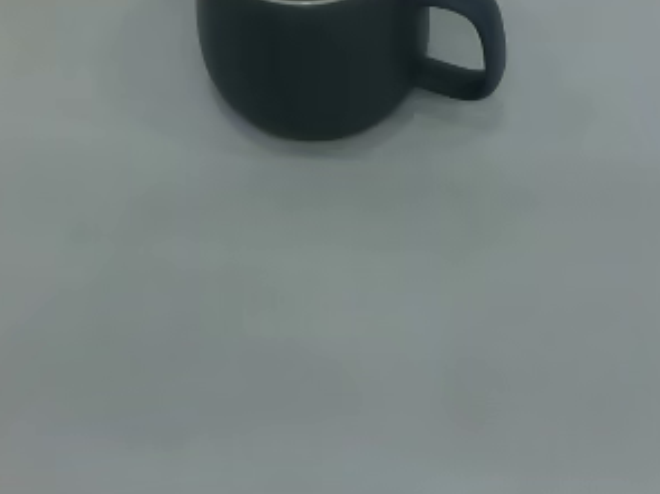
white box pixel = no white box in view
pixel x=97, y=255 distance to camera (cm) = 54.4
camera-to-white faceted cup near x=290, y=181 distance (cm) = no white faceted cup in view
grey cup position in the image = x=298, y=68
